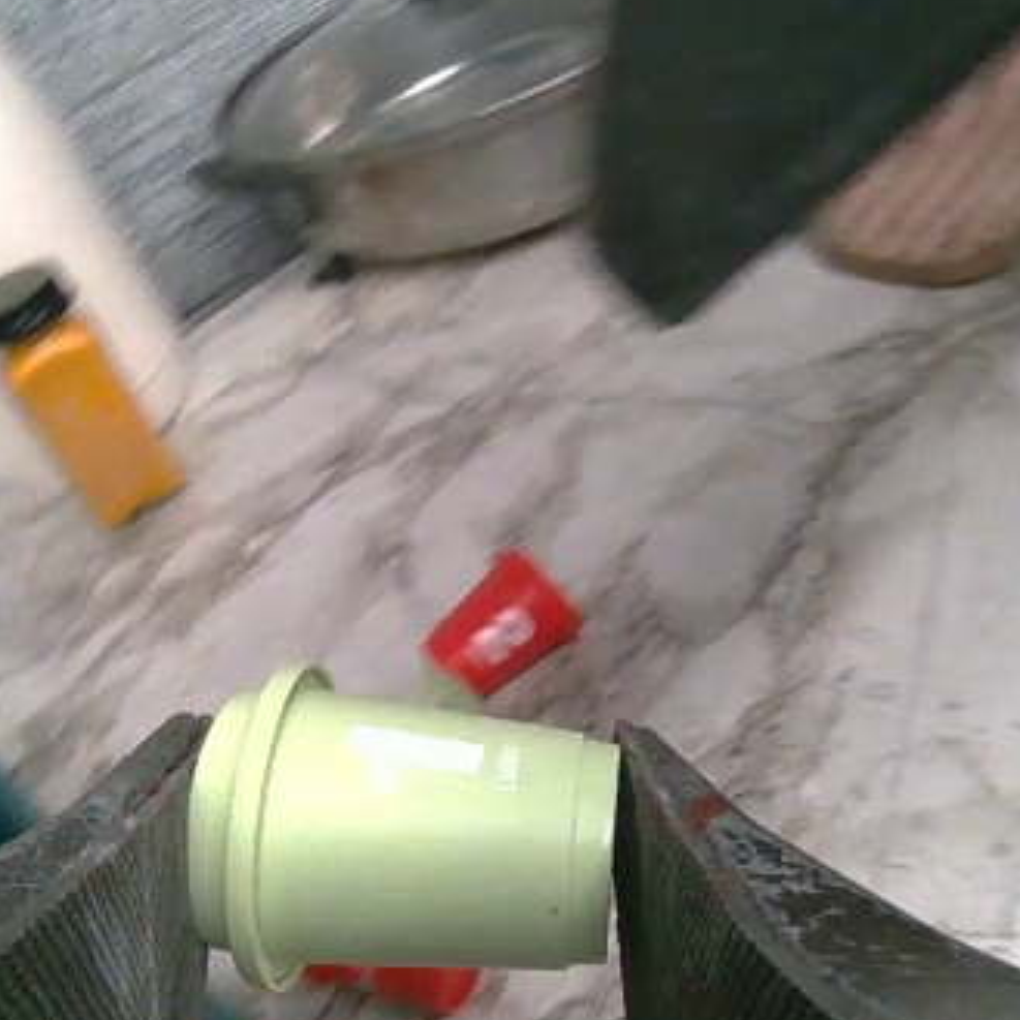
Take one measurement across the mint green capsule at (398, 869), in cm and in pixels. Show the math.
Real size ≈ 2.7 cm
Edges: (394, 965), (407, 705)
Size in the image = √((407 - 394)² + (965 - 705)²) = 260 px
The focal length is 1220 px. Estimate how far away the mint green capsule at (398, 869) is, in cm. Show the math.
Depth = focal length × real size / size in the image = 1220 × 2.7 / 260 = 12.7 cm
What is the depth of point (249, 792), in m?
0.123
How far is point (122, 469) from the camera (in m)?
0.508
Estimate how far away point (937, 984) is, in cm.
7.3
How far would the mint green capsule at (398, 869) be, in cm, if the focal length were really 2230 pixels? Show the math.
Depth = focal length × real size / size in the image = 2230 × 2.7 / 260 = 23.2 cm
